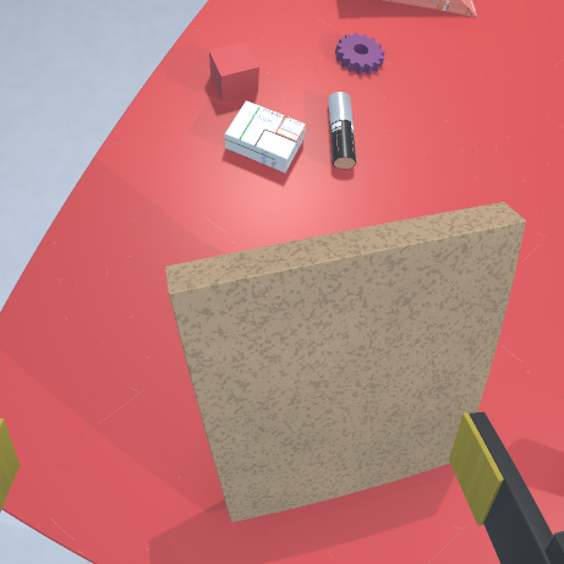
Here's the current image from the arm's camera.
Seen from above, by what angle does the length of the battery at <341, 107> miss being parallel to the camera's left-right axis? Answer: 90°
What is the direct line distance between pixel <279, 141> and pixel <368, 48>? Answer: 144 mm
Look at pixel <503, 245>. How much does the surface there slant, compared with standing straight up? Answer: 35°
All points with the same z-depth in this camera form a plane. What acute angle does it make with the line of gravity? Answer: 70°
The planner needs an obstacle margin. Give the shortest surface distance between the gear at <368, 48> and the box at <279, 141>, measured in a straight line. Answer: 90 mm
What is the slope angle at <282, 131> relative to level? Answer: 0°
